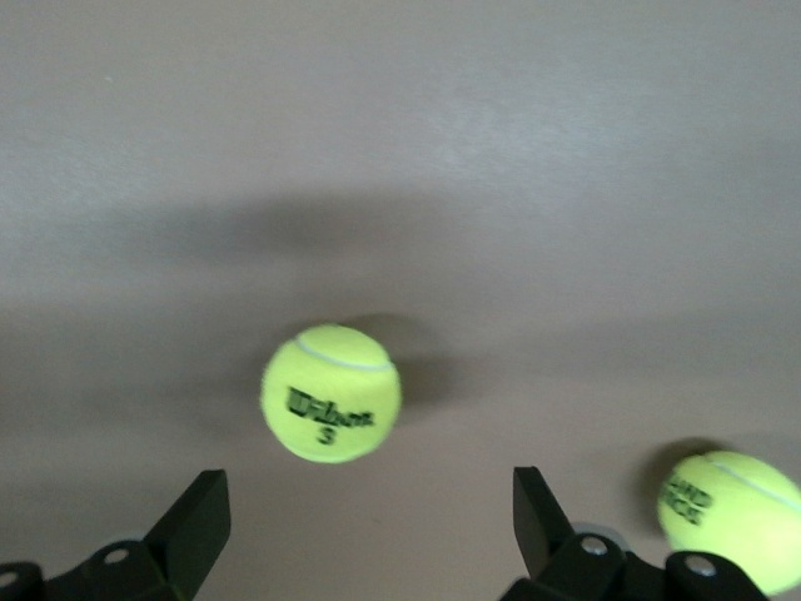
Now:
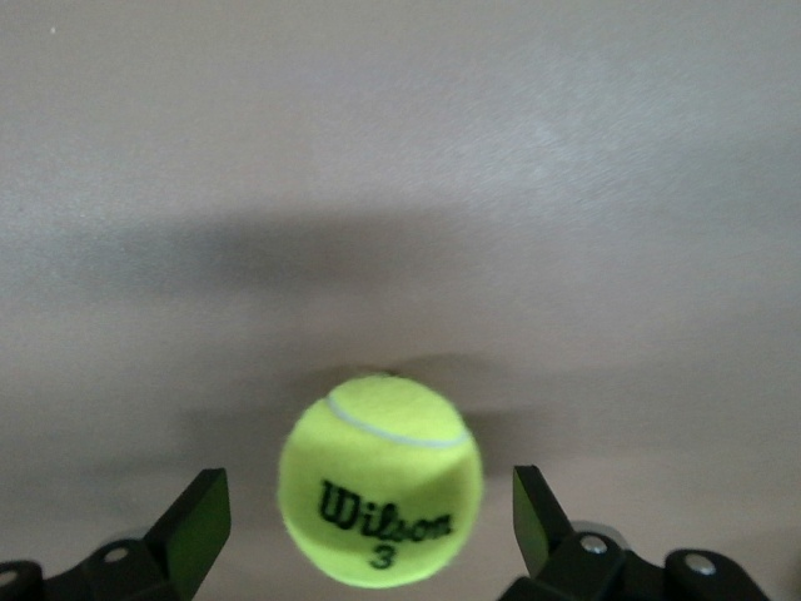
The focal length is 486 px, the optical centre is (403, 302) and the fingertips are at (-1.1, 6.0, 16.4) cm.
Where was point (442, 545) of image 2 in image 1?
[367, 432]
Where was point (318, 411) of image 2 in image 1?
[288, 345]
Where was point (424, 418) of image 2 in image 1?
[358, 351]
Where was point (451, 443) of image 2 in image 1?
[374, 368]
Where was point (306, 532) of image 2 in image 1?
[278, 421]
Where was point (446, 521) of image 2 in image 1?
[368, 416]
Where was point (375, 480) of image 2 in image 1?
[322, 387]
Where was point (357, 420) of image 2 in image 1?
[312, 350]
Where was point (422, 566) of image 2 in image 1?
[355, 446]
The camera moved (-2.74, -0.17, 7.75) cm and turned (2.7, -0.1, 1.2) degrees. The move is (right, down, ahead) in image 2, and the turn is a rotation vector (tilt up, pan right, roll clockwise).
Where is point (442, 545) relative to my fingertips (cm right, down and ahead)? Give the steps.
Same point in image 1: (367, 432)
Lens distortion: small
Without the rotation = (367, 432) rotated by (-2.7, 0.1, -1.2) degrees = (370, 458)
Disparity in y = 458 − 545 = -87 px
Pixels from centre = 458 − 302 = 156 px
Depth = (focal length × move down − pixels from centre × move ahead) ÷ disparity = (486 × (-0.17) − 156 × 7.75) ÷ (-87) = (-82.62 − 1209) ÷ (-87) = -1291.62 ÷ (-87) = 14.8 cm
Right of the camera = (x − centre x) × depth ÷ focal length = (442 − 403) × 14.8 ÷ 486 = 1.2 cm
Down from the camera = (y − centre y) × depth ÷ focal length = (545 − 302) × 14.8 ÷ 486 = 7.4 cm
From the fingertips = (right, down, depth) − fingertips = (1.2, 7.4, 14.8) − (-1.1, 6.0, 16.4) = (2.3, 1.4, -1.6) cm
If I closed now, would that point be between the fingertips? maybe
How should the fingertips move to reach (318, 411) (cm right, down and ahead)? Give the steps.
Same point in image 1: (288, 345)
Lens distortion: small
Without the rotation = (288, 345) rotated by (-2.7, 0.1, -1.2) degrees = (289, 371)
Disparity in y = 371 − 411 = -40 px
Pixels from centre = 371 − 302 = 69 px
Depth = (focal length × move down − pixels from centre × move ahead) ÷ disparity = (486 × (-0.17) − 69 × 7.75) ÷ (-40) = (-82.62 − 534.75) ÷ (-40) = -617.37 ÷ (-40) = 15.4 cm
Right of the camera = (x − centre x) × depth ÷ focal length = (318 − 403) × 15.4 ÷ 486 = -2.7 cm
Down from the camera = (y − centre y) × depth ÷ focal length = (411 − 302) × 15.4 ÷ 486 = 3.5 cm
From the fingertips = (right, down, depth) − fingertips = (-2.7, 3.5, 15.4) − (-1.1, 6.0, 16.4) = (-1.6, -2.5, -1.0) cm
If I closed now, would that point be between the fingertips? no
